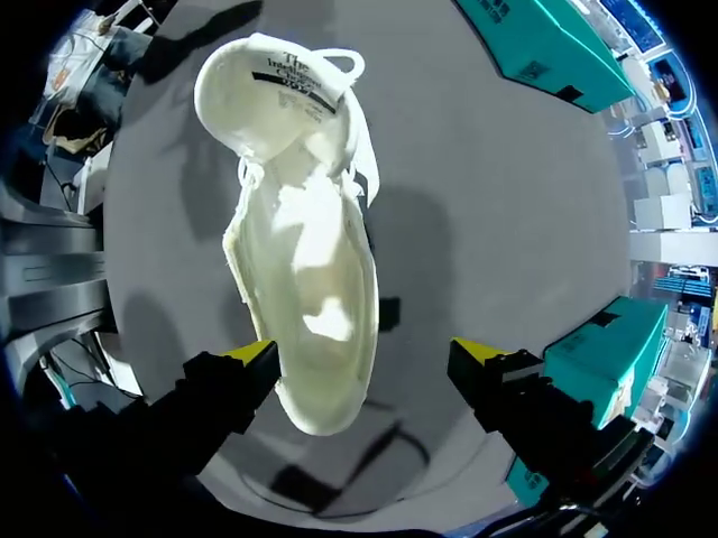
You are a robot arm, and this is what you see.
Q1. With the spot at pixel <265, 359> as zero, what's the depth of the spot at pixel <417, 421>?
A1. Roughly 5.7 inches.

Q2. From the viewpoint of this shot, is the spot at pixel <196, 202> under 20 inches away? Reply YES or NO.
A2. YES

Q3. Which of the two, the spot at pixel <564, 229> or the spot at pixel <173, 250>, is further from the camera?
A3. the spot at pixel <564, 229>

Q4. I'd like the distance from the camera to the spot at pixel <417, 418>.
A4. Looks like 9.2 inches.

Q5. If I drew a straight line from the spot at pixel <417, 421> to the spot at pixel <564, 229>, how long would it be?
A5. They're about 12.7 inches apart.

Q6. I need to know if the spot at pixel <407, 110> is closer than 17 inches to the camera. Reply YES or NO.
A6. YES

Q7. What is the distance between the spot at pixel <407, 110> and the spot at pixel <173, 250>, measured point to point?
A7. Just about 11.8 inches.

Q8. What's the 3D distance the spot at pixel <196, 202> to the spot at pixel <265, 359>?
A8. Just about 8.1 inches.

